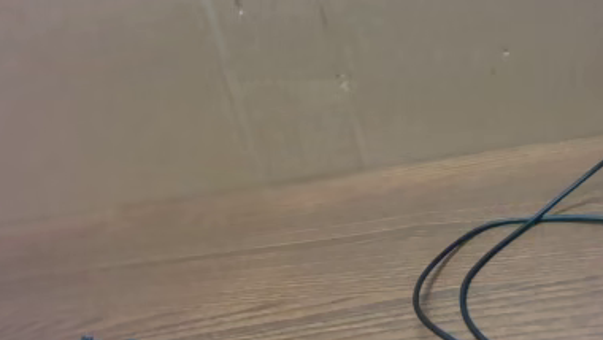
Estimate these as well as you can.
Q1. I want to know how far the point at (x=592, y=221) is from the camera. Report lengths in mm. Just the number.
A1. 413

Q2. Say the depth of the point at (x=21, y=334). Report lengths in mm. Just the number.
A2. 537

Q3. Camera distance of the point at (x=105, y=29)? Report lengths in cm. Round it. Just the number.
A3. 68

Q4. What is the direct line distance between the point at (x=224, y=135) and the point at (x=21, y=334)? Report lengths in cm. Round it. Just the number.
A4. 31

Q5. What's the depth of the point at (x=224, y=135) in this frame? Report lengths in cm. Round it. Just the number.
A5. 70

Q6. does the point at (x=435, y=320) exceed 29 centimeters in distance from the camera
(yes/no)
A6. Yes.

